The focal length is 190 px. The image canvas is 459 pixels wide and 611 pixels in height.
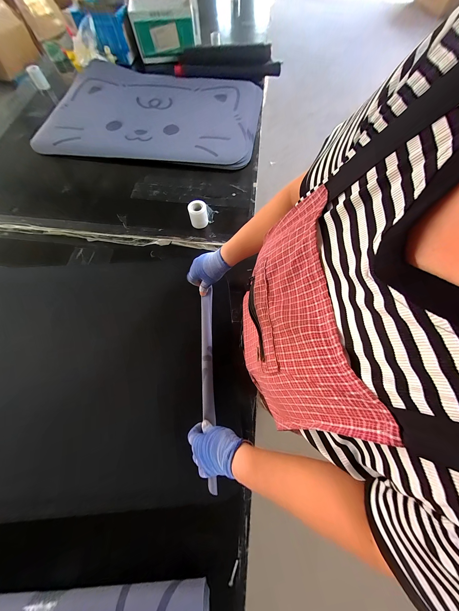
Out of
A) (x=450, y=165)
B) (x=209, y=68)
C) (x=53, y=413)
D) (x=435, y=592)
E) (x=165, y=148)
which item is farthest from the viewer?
(x=209, y=68)

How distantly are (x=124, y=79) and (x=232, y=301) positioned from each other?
1.453m

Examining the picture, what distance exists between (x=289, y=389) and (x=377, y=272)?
0.144 meters

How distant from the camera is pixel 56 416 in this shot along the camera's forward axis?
44.0cm

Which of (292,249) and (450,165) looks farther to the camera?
(292,249)

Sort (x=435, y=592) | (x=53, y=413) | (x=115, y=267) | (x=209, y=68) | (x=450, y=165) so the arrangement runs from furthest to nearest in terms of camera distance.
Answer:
(x=209, y=68) → (x=115, y=267) → (x=53, y=413) → (x=435, y=592) → (x=450, y=165)

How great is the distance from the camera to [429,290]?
129mm

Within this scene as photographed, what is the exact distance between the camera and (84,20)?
3.340 ft

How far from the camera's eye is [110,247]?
0.650 metres

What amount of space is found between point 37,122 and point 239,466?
5.637ft

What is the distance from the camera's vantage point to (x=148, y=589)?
1.209ft

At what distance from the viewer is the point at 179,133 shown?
33.35 inches

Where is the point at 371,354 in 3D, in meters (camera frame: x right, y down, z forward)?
(0.117, 0.041, 0.160)

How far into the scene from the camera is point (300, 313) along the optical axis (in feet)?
0.736

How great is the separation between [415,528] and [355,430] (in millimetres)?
106

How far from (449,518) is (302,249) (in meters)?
0.238

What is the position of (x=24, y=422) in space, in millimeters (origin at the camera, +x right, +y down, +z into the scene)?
(-436, 249, 414)

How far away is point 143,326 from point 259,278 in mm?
398

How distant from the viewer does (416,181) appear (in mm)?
143

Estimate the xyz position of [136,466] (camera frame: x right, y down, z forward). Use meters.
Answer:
(-0.208, 0.360, 0.435)

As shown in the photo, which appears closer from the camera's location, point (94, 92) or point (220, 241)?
point (220, 241)

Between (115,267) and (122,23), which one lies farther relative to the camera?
(122,23)

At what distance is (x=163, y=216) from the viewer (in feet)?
2.393
